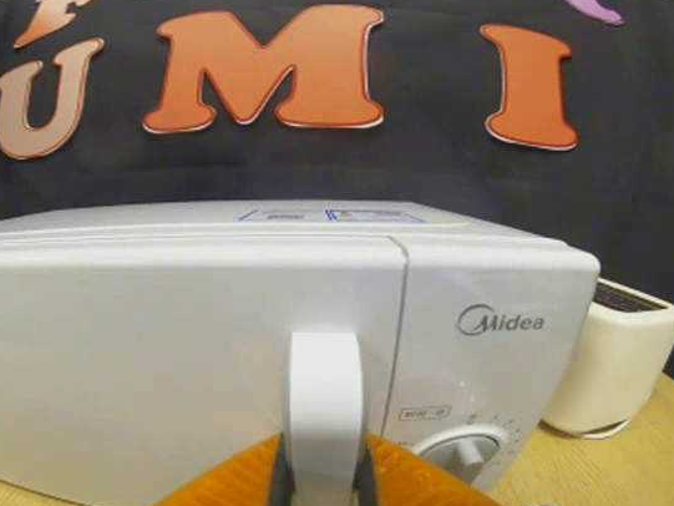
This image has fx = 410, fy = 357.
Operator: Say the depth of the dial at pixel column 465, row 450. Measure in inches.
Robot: 5.8 inches
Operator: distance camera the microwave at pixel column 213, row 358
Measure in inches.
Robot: 5.5 inches
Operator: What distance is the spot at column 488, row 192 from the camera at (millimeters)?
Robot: 590 millimeters
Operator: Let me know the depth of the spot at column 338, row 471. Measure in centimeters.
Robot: 12.0 centimeters
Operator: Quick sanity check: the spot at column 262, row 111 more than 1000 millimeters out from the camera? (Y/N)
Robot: N
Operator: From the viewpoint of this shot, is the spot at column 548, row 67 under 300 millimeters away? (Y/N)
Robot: N
